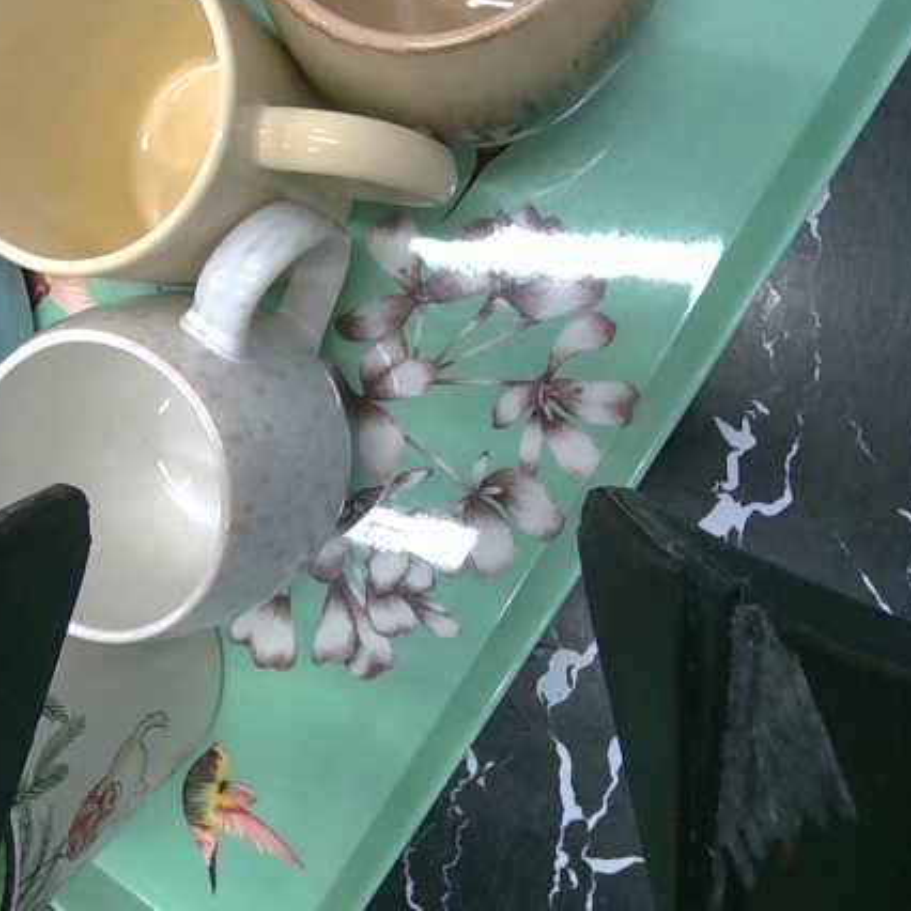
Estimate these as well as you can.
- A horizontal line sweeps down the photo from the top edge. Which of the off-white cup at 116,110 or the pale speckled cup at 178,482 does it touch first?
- the off-white cup
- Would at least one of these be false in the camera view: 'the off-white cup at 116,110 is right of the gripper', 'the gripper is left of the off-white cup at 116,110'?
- yes
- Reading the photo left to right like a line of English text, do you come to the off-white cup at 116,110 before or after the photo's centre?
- before
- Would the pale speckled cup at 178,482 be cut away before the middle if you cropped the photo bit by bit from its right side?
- no
